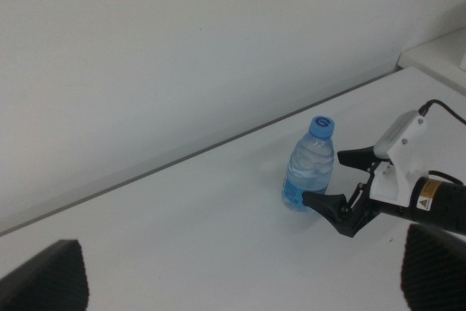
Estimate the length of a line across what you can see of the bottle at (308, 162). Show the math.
Real size ≈ 5.9 cm
Edge pixels: (290, 159), (331, 168)
Apparent size = √((331 - 290)² + (168 - 159)²) = 42 px
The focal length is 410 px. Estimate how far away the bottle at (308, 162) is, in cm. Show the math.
Depth = focal length × real size / apparent size = 410 × 5.9 / 42 = 57.6 cm
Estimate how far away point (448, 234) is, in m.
0.106
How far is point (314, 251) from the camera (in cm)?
58.9
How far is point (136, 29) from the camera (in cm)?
55.6
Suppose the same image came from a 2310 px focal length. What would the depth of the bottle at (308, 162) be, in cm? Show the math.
Depth = focal length × real size / apparent size = 2310 × 5.9 / 42 = 324.5 cm
